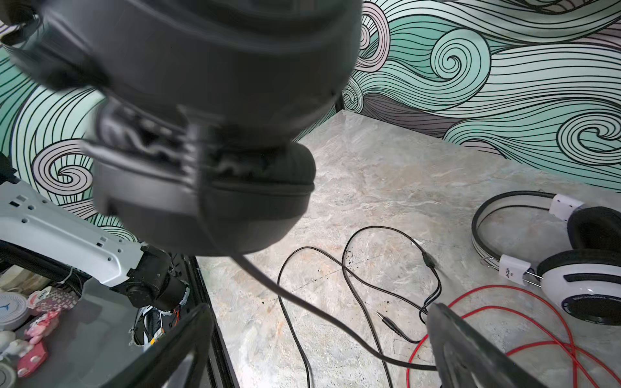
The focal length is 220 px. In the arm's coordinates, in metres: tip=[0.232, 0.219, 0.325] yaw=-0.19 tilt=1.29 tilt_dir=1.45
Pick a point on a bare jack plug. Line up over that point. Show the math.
Bare jack plug: pixel (390, 322)
Where the gripper would land: below the picture
Error right in the picture ≈ 0.048 m
Error up in the picture ≈ 0.092 m
Picture right, in the arm's axes = (cos(yaw), sin(yaw)) = (cos(-0.19), sin(-0.19)) = (0.982, -0.189)
Picture up, in the arm's axes = (-sin(yaw), cos(yaw)) = (0.189, 0.982)
Move = error right * picture right + error up * picture up = 0.048 * (0.982, -0.189) + 0.092 * (0.189, 0.982) = (0.065, 0.081) m
New position = tip + move = (0.232, 0.219) + (0.065, 0.081) = (0.297, 0.300) m
Distance to move = sqrt(0.065^2 + 0.081^2) = 0.104 m
Lined up already (within 0.02 m)? 0.104 >= 0.02, so no
